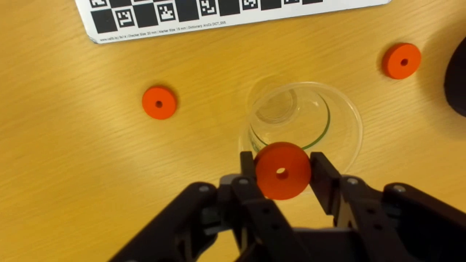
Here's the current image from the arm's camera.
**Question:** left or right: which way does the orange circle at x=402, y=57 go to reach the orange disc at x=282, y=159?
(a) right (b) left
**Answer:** b

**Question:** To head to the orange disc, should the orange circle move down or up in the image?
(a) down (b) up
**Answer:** a

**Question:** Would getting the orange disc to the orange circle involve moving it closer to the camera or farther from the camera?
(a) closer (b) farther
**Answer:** b

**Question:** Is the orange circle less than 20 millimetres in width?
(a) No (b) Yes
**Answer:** a

